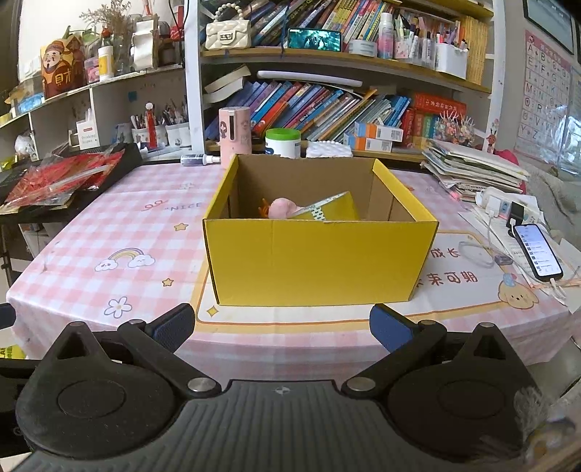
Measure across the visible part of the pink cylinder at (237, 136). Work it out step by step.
True size ≈ 8.3 cm
Opposite edges: (219, 138), (251, 136)
Size in the image = √((251 - 219)² + (138 - 136)²) = 32 px
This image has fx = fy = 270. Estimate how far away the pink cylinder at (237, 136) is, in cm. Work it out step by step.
Distance = focal length × true size / size in the image = 270 × 8.3 / 32 = 70.0 cm
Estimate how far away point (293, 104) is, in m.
0.76
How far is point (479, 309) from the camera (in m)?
0.30
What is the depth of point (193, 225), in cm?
47.3
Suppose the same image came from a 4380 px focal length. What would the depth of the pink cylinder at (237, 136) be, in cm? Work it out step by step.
Distance = focal length × true size / size in the image = 4380 × 8.3 / 32 = 1136.1 cm
